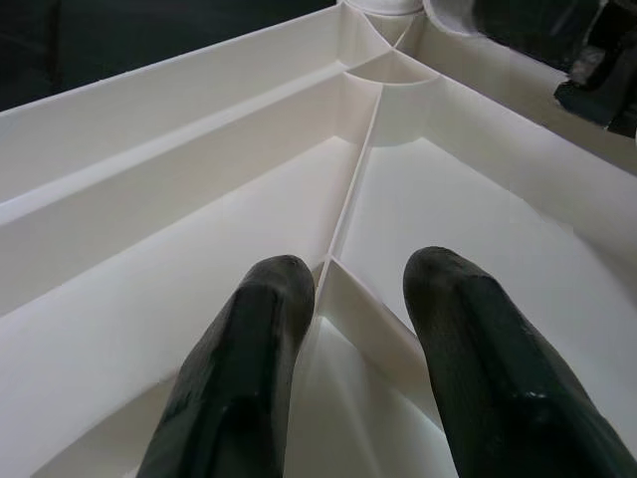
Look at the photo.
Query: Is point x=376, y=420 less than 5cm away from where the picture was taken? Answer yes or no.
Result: No
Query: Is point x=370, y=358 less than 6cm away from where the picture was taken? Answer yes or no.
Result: No
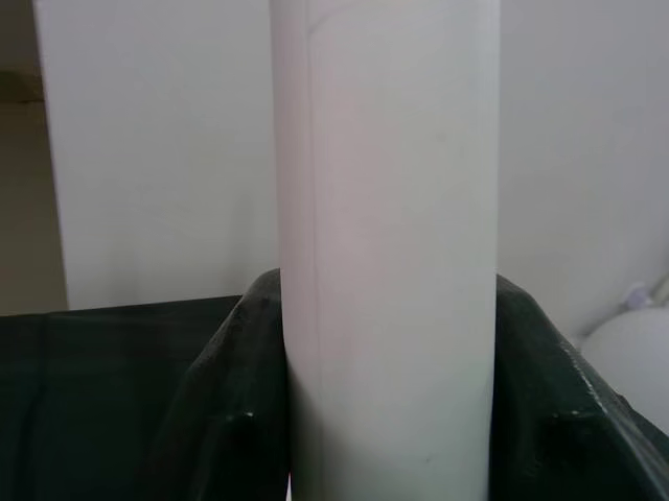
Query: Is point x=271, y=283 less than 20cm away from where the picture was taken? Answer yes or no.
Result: Yes
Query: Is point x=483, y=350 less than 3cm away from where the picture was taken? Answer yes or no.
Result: No
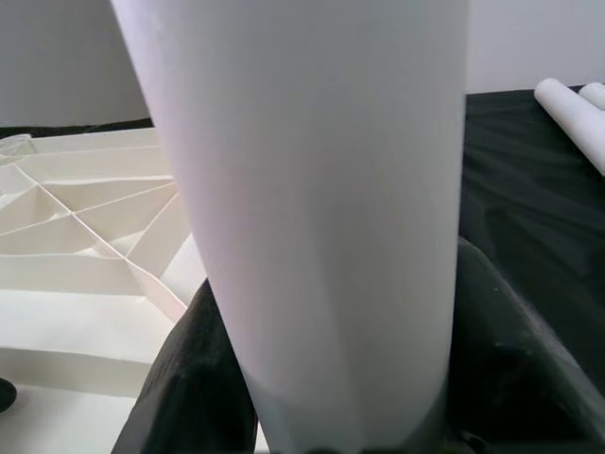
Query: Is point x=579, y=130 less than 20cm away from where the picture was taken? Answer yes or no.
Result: No
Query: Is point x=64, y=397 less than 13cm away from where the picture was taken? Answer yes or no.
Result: No
